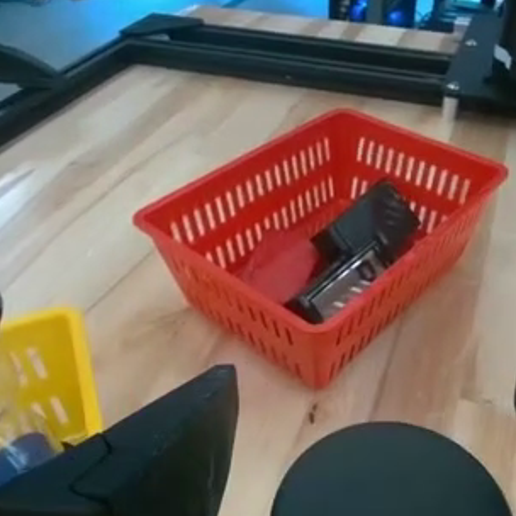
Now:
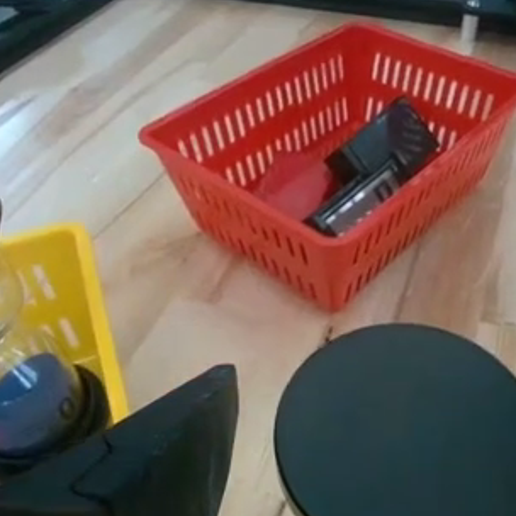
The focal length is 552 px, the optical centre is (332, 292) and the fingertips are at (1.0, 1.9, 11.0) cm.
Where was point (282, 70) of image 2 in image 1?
[271, 154]
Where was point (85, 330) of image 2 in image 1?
[75, 408]
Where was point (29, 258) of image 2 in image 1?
[23, 341]
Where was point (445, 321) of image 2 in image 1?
[426, 400]
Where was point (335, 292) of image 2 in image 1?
[319, 371]
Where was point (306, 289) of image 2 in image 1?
[291, 368]
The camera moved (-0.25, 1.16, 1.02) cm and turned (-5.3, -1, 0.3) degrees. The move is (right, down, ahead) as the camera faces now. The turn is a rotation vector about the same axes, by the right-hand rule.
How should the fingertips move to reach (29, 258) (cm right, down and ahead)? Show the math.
In image 1: (23, 341)
Lens distortion: small
With the camera's turn undone = (23, 341) rotated by (5.3, 1, -0.3) degrees = (37, 291)
Parallax in y = 291 - 258 = 33 px
Pixels from centre = 291 - 292 = -1 px
Depth = (focal length × move down - pixels from centre × move ahead) / parallax = (552 × 1.16 - (-1) × 1.02) / 33 = (640.32 - (-1.02)) / 33 = 641.34 / 33 = 19.4 cm
Right of the camera ≈ -10.8 cm
Down from the camera ≈ -1.2 cm
Offset = (right, down, depth) - fingertips = (-10.8, -1.2, 19.4) - (1.0, 1.9, 11.0) = (-11.8, -3.1, 8.4) cm
If I closed now, would that point be between the fingertips? no
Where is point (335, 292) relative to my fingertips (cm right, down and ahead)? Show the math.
In image 1: (319, 371)
Lens distortion: small
With the camera's turn undone = (319, 371) rotated by (5.3, 1, -0.3) degrees = (329, 319)
Parallax in y = 319 - 292 = 27 px
Pixels from centre = 319 - 292 = 27 px
Depth = (focal length × move down - pixels from centre × move ahead) / parallax = (552 × 1.16 - 27 × 1.02) / 27 = (640.32 - 27.54) / 27 = 612.78 / 27 = 22.7 cm
Right of the camera = (x - centre x) × depth / focal length = (335 - 332) × 22.7 / 552 = 0.1 cm
Down from the camera = (y - centre y) × depth / focal length = (292 - 292) × 22.7 / 552 = 0.0 cm
Offset = (right, down, depth) - fingertips = (0.1, 0.0, 22.7) - (1.0, 1.9, 11.0) = (-0.9, -1.9, 11.7) cm
If I closed now, would that point be between the fingertips? no
